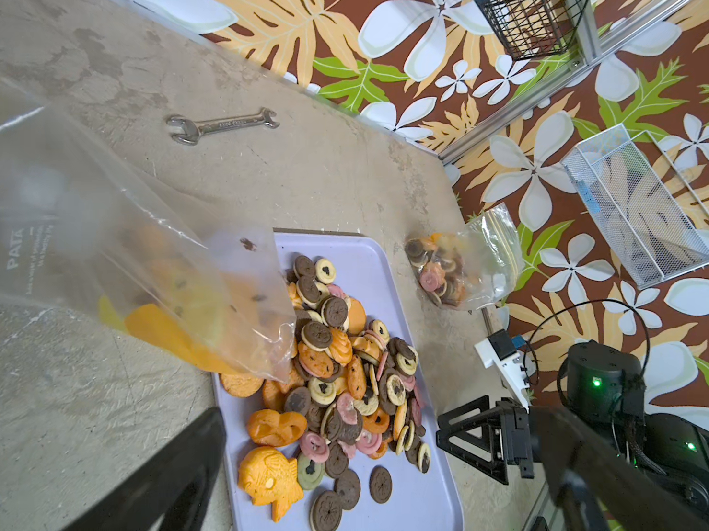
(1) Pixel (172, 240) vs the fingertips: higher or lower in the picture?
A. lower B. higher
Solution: B
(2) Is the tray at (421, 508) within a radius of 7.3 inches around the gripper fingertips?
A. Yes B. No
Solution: B
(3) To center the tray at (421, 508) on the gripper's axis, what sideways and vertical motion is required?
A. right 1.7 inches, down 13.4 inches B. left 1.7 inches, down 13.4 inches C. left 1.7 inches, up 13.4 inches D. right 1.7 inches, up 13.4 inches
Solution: A
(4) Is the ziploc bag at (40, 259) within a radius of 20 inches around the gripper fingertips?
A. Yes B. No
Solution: A
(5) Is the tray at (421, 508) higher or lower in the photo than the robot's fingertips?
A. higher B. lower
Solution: B
